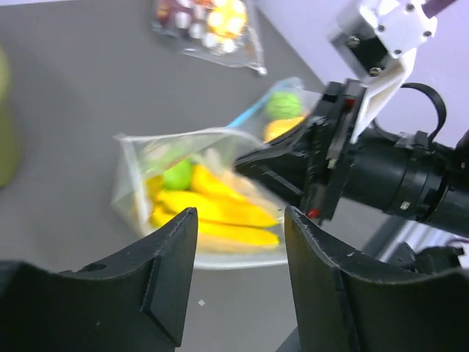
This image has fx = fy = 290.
- Towing the green fruit near x=283, y=105 and the banana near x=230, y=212 away from the lens together, is the green fruit near x=283, y=105 the trailing one?
a. no b. yes
- a
- If the camera were rotated 180 degrees about its viewing axis, would the yellow oval fruit near x=277, y=127 appear to the left of the gripper?
a. yes b. no
- a
- If the camera faces along -z, as in OpenGL, which would have the smaller z coordinate, the green fruit near x=283, y=105 or the banana?
a. the banana b. the green fruit
- b
